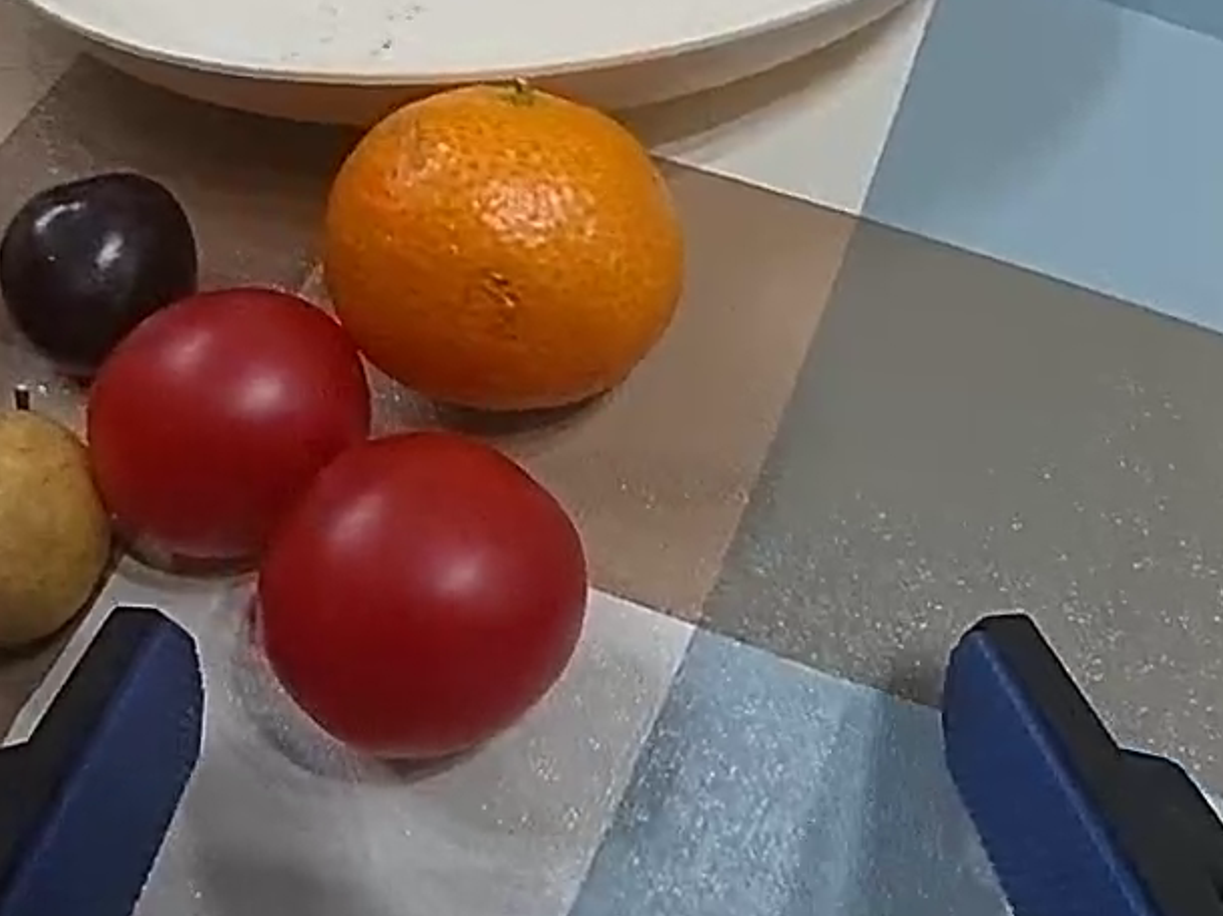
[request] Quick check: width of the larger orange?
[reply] 39 mm
